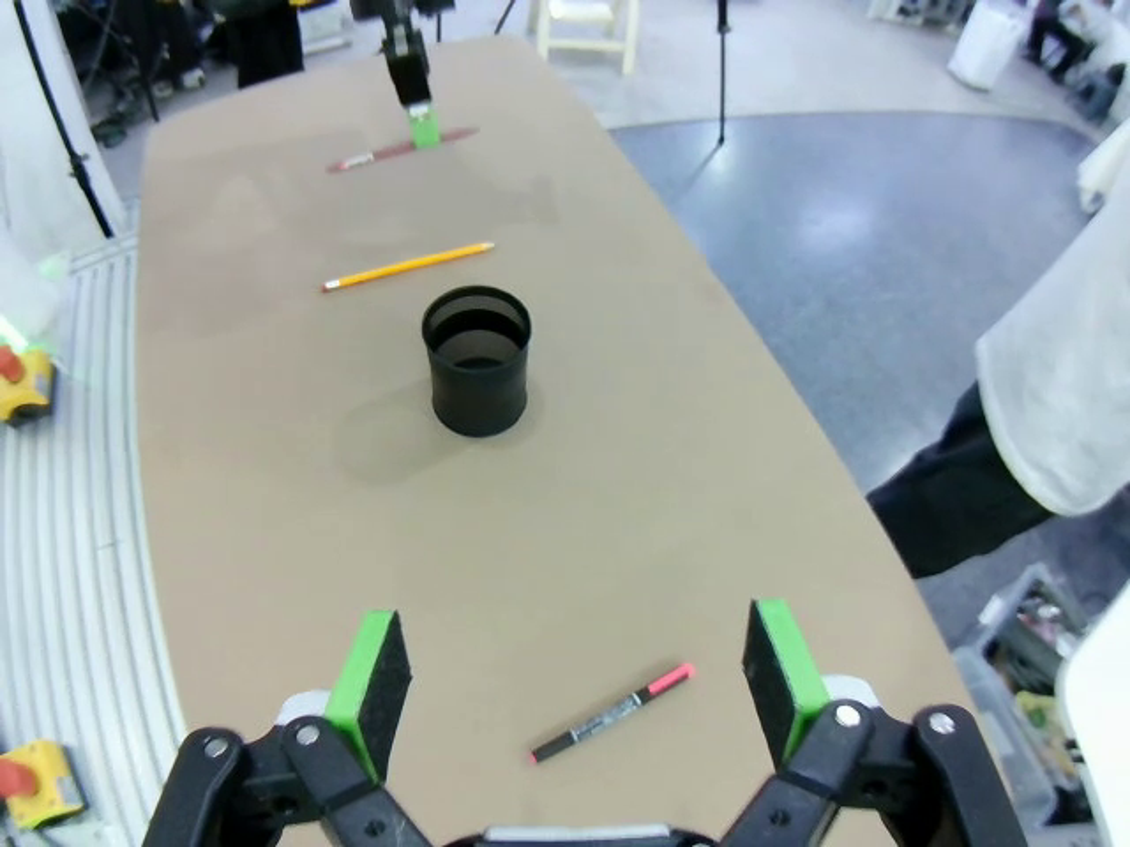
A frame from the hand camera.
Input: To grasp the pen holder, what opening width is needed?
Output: 7.1 centimeters.
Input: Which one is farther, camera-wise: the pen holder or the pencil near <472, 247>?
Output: The pencil.
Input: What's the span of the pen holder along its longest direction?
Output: 12.3 centimeters.
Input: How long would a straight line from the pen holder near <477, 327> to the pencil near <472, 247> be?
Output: 15.7 centimeters.
